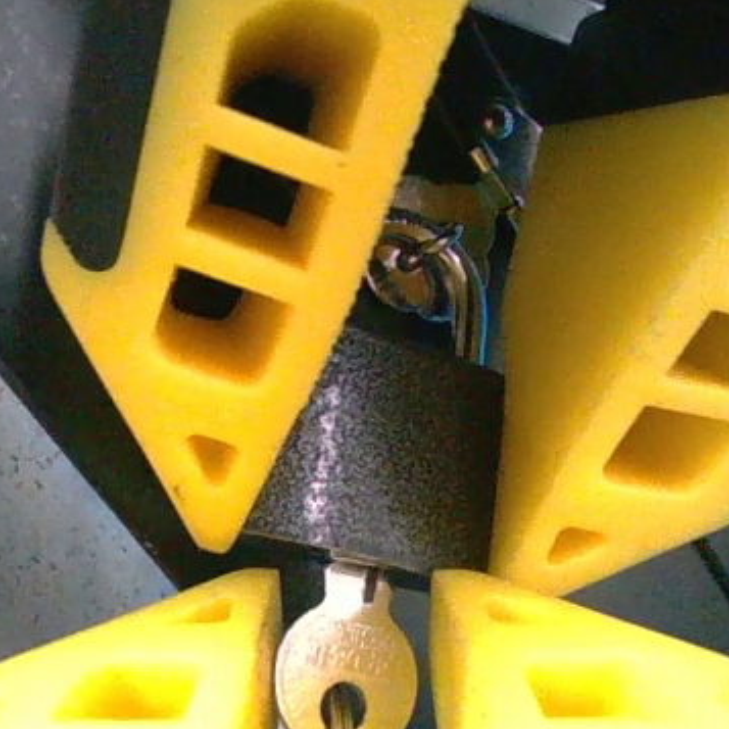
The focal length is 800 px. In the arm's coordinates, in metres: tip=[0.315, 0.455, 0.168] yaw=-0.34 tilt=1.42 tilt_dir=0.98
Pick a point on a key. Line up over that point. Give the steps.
Key: at (344, 672)
Where the gripper would land: (355, 609)
Error right in the picture ≈ 0.000 m
Error up in the picture ≈ -0.007 m
Picture right, in the arm's axes = (cos(yaw), sin(yaw)) = (cos(-0.34), sin(-0.34)) = (0.943, -0.333)
Picture up, in the arm's axes = (-sin(yaw), cos(yaw)) = (0.333, 0.943)
Move = error right · picture right + error up · picture up = 0.000 · (0.943, -0.333) + (-0.007) · (0.333, 0.943) = (-0.002, -0.007) m
Target = tip + move = (0.315, 0.455) + (-0.002, -0.007) = (0.313, 0.448) m
Length of the move = √((-0.002)² + (-0.007)²) = 0.007 m
Lined up already (within 0.02 m)? 0.007 < 0.02, so yes
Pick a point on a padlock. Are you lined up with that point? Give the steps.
Padlock: at (382, 438)
Where the gripper would land: (355, 609)
Error right in the picture ≈ -0.013 m (as if seen from straight overhead; perspective puts the point's pixel right of the landing spot)
Error up in the picture ≈ 0.011 m
Picture right, in the arm's axes = (cos(yaw), sin(yaw)) = (cos(-0.34), sin(-0.34)) = (0.943, -0.333)
Picture up, in the arm's axes = (-sin(yaw), cos(yaw)) = (0.333, 0.943)
Move = error right · picture right + error up · picture up = -0.013 · (0.943, -0.333) + 0.011 · (0.333, 0.943) = (-0.009, 0.015) m
Target = tip + move = (0.315, 0.455) + (-0.009, 0.015) = (0.306, 0.470) m
Length of the move = √((-0.009)² + 0.015²) = 0.017 m
Lined up (within 0.02 m)? 0.017 < 0.02, so yes
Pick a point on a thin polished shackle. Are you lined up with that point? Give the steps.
Thin polished shackle: at (448, 290)
Where the gripper would land: (355, 609)
Error right in the picture ≈ -0.007 m (as if seen from straight overhead; perspective puts the point's pixel right of the landing spot)
Error up in the picture ≈ 0.036 m
Picture right, in the arm's axes = (cos(yaw), sin(yaw)) = (cos(-0.34), sin(-0.34)) = (0.943, -0.333)
Picture up, in the arm's axes = (-sin(yaw), cos(yaw)) = (0.333, 0.943)
Move = error right · picture right + error up · picture up = -0.007 · (0.943, -0.333) + 0.036 · (0.333, 0.943) = (0.005, 0.036) m
Target = tip + move = (0.315, 0.455) + (0.005, 0.036) = (0.320, 0.491) m
Length of the move = √(0.005² + 0.036²) = 0.036 m
Lined up (within 0.02 m)? 0.036 ≥ 0.02, so no
